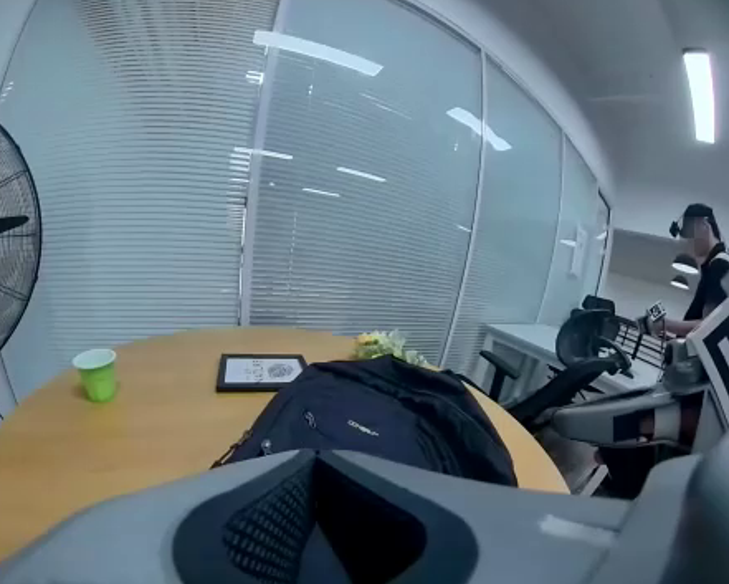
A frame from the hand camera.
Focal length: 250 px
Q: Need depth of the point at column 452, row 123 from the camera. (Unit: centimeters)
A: 117.0 centimeters.
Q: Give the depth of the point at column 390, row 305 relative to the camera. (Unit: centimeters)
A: 117.8 centimeters.
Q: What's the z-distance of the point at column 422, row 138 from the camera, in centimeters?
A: 109.8 centimeters.
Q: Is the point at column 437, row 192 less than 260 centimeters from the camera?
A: Yes.
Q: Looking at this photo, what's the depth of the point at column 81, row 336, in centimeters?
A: 52.0 centimeters.
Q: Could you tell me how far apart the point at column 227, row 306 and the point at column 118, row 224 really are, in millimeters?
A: 478 millimeters.
